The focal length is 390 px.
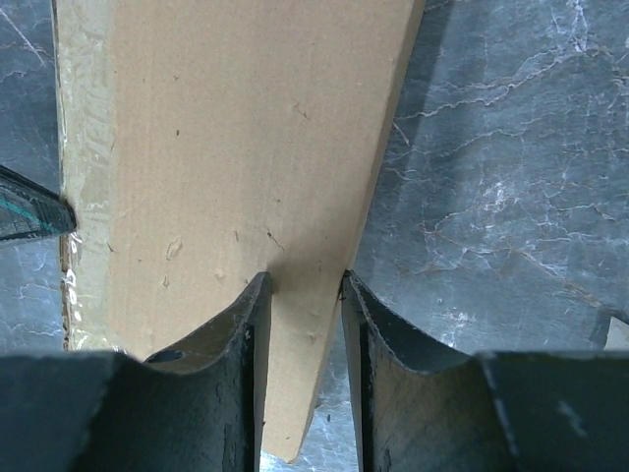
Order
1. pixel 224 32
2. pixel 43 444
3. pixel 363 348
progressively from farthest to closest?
pixel 224 32
pixel 363 348
pixel 43 444

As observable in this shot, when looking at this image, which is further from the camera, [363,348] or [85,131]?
[85,131]

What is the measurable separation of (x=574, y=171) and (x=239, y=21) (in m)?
0.127

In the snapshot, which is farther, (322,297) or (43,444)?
(322,297)

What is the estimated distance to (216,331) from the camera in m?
0.091

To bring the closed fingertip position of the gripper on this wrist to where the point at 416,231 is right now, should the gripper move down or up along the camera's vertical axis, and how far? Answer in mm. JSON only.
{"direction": "up", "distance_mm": 20}

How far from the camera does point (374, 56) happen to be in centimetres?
11.7

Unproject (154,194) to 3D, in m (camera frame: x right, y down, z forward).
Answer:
(-0.064, -0.017, 0.154)

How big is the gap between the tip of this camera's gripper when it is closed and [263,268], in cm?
1.8

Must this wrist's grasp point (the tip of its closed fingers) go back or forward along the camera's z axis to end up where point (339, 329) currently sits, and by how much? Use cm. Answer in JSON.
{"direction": "forward", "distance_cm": 3.4}

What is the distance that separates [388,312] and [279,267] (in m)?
0.055

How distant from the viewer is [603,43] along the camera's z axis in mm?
123

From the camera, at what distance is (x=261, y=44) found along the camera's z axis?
0.124 meters

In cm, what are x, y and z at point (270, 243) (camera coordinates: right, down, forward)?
(-1.6, 0.3, 14.4)

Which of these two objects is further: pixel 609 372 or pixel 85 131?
pixel 85 131

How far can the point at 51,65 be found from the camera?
0.188 metres

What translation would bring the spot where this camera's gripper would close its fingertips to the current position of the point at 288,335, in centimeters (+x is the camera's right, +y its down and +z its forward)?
(-0.7, 2.1, 0.4)

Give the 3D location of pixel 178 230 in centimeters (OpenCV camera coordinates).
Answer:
(-5.5, -0.2, 15.6)

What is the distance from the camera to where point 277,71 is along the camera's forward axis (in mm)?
125

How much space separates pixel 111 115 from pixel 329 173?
0.091m

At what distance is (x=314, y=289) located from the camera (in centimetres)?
14.4

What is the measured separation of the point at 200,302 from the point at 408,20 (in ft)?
0.424

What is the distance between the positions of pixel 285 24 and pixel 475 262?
11.3 cm

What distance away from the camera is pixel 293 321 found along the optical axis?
0.494ft

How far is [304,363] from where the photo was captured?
0.155 meters

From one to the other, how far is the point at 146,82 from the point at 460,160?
0.121 m

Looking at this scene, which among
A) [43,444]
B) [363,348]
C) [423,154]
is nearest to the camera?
[43,444]
